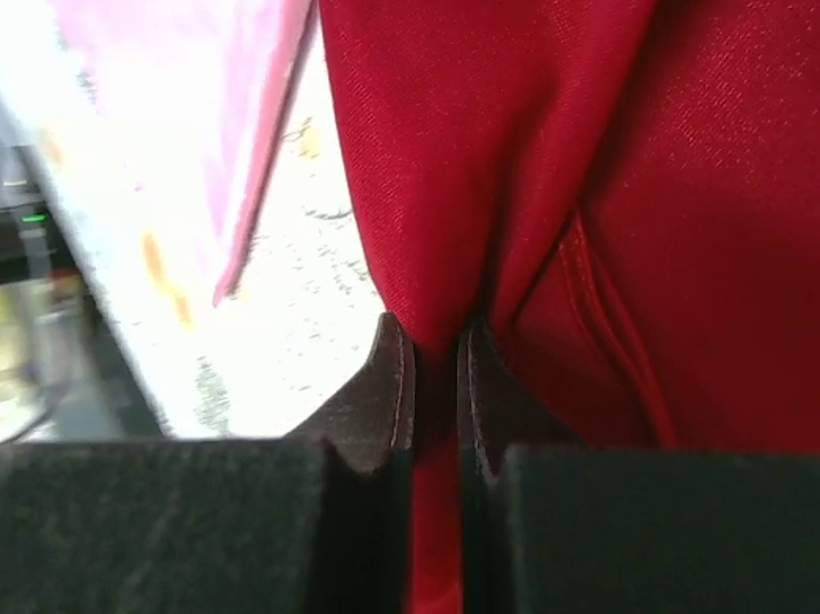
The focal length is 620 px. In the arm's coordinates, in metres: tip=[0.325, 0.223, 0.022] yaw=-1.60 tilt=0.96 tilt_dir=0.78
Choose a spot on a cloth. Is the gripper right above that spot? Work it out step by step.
Cloth: pixel (641, 98)
Spot straight below the gripper: (470, 319)
Gap right in the picture: about 0.045 m
Gap up in the picture: about 0.055 m
Picture right, in the arm's axes = (cos(yaw), sin(yaw)) = (cos(-1.60), sin(-1.60)) = (-0.029, -1.000)
Picture up, in the arm's axes = (-sin(yaw), cos(yaw)) = (1.000, -0.029)
Move = gap right * picture right + gap up * picture up = 0.045 * (-0.029, -1.000) + 0.055 * (1.000, -0.029) = (0.054, -0.047) m
Target = tip + move = (0.325, 0.223) + (0.054, -0.047) = (0.379, 0.176) m
Length of the move = sqrt(0.054^2 + (-0.047)^2) = 0.072 m
Lined up (within 0.02 m)? 0.072 >= 0.02, so no
